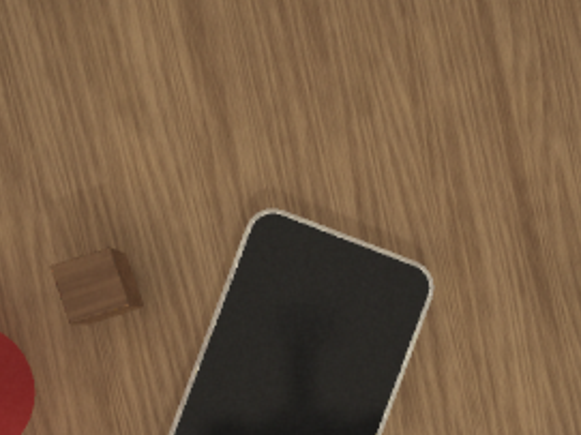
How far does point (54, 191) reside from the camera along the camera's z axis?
10.04 inches

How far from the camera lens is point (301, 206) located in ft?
0.826

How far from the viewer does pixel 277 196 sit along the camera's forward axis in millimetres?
253

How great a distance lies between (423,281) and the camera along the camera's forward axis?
238 mm

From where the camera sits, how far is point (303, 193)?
252 millimetres

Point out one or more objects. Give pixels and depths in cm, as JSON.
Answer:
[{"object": "phone", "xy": [279, 425], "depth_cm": 23.1}, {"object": "block", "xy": [97, 286], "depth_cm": 22.8}]
